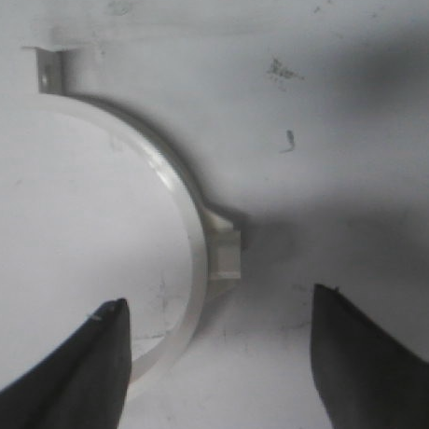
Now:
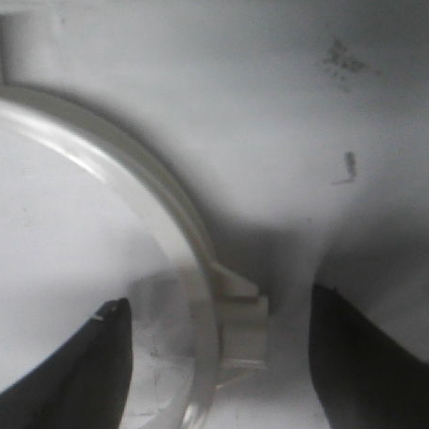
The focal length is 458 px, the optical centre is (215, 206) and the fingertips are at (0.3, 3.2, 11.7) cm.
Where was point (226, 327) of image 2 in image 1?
[212, 249]
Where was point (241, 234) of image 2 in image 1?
[222, 191]
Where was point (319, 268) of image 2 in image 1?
[276, 213]
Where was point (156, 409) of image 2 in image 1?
[164, 332]
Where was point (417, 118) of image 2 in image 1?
[331, 108]
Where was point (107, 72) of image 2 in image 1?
[130, 84]
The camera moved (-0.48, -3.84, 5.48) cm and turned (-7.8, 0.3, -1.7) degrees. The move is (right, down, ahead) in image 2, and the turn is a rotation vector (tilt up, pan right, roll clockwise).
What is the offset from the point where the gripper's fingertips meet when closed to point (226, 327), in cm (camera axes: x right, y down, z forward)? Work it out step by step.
Same point in image 1: (212, 249)
Lens distortion: small
With the camera's turn undone = (212, 249) rotated by (7.8, -0.3, 1.7) degrees = (209, 186)
Parallax in y = 186 − 327 = -141 px
Pixels from centre = 186 − 206 = -20 px
Depth = (focal length × move down − pixels from centre × move ahead) / parallax = (458 × (-3.84) − (-20) × 5.48) / (-141) = (-1758.72 − (-109.6)) / (-141) = -1649.12 / (-141) = 11.7 cm
Right of the camera = (x − centre x) × depth / focal length = (226 − 215) × 11.7 / 458 = 0.3 cm
Down from the camera = (y − centre y) × depth / focal length = (327 − 206) × 11.7 / 458 = 3.1 cm
From the fingertips = (right, down, depth) − fingertips = (0.3, 3.1, 11.7) − (0.3, 3.2, 11.7) = (0.0, -0.1, 0.0) cm
Between the fingers? yes
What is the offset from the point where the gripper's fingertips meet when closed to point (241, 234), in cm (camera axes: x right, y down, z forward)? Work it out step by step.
Same point in image 1: (222, 191)
Lens distortion: small
With the camera's turn undone = (222, 191) rotated by (7.8, -0.3, 1.7) degrees = (221, 128)
Parallax in y = 128 − 234 = -106 px
Pixels from centre = 128 − 206 = -78 px
Depth = (focal length × move down − pixels from centre × move ahead) / parallax = (458 × (-3.84) − (-78) × 5.48) / (-106) = (-1758.72 − (-427.44)) / (-106) = -1331.28 / (-106) = 12.6 cm
Right of the camera = (x − centre x) × depth / focal length = (241 − 215) × 12.6 / 458 = 0.7 cm
Down from the camera = (y − centre y) × depth / focal length = (234 − 206) × 12.6 / 458 = 0.8 cm
From the fingertips = (right, down, depth) − fingertips = (0.7, 0.8, 12.6) − (0.3, 3.2, 11.7) = (0.4, -2.4, 0.9) cm
Between the fingers? no
